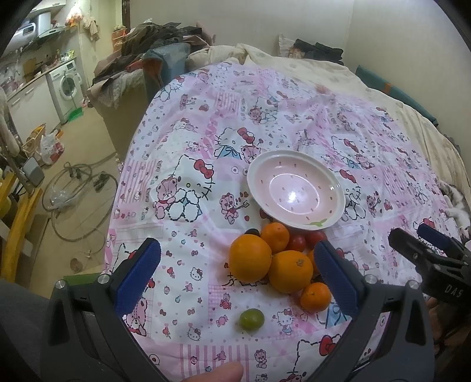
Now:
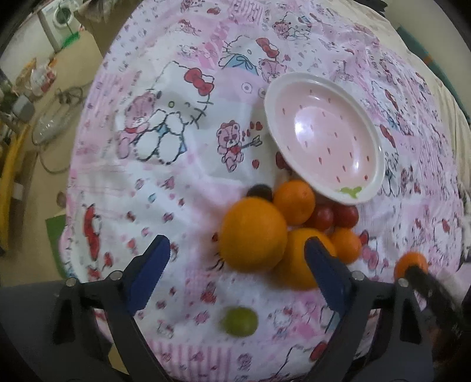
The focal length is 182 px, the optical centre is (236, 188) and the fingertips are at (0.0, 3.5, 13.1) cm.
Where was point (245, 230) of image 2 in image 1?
[242, 250]
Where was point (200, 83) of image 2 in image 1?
[204, 170]
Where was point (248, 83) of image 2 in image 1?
[235, 166]
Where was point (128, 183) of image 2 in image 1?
[166, 233]
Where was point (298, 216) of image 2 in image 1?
[277, 243]
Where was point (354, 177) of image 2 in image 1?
[321, 213]
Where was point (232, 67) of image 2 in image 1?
[223, 156]
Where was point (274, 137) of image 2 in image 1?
[256, 200]
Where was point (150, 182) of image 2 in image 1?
[180, 233]
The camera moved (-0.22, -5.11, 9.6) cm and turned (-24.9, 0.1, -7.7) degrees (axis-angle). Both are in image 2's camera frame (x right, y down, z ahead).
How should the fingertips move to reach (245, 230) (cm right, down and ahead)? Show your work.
Same point in image 1: (242, 250)
Lens distortion: small
Without the rotation = (242, 250) rotated by (24.9, -0.1, 7.7) degrees = (239, 169)
Shift in y = 169 - 230 = -61 px
Pixels from centre = 169 - 188 = -19 px
Depth = (focal length * move down - pixels from centre * move ahead) / shift = (182 * (-5.11) - (-19) * 9.6) / (-61) = (-930.02 - (-182.4)) / (-61) = -747.62 / (-61) = 12.3 cm
Right of the camera = (x - centre x) * depth / focal length = (245 - 236) * 12.3 / 182 = 0.6 cm
Down from the camera = (y - centre y) * depth / focal length = (230 - 188) * 12.3 / 182 = 2.8 cm
Offset = (right, down, depth) - fingertips = (0.6, 2.8, 12.3) - (0.0, 3.5, 13.1) = (0.6, -0.7, -0.8) cm
Would the fingertips close on that exact spot? yes
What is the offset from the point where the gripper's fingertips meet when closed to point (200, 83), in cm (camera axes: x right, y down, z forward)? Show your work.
Same point in image 1: (204, 170)
Lens distortion: too large to triangulate
Depth by eye: about 18.4 cm
Right of the camera: about -4.3 cm
Down from the camera: about -12.4 cm
Offset = (right, down, depth) - fingertips = (-4.3, -12.4, 18.4) - (0.0, 3.5, 13.1) = (-4.3, -15.9, 5.3) cm
Would the fingertips close on that exact spot? no
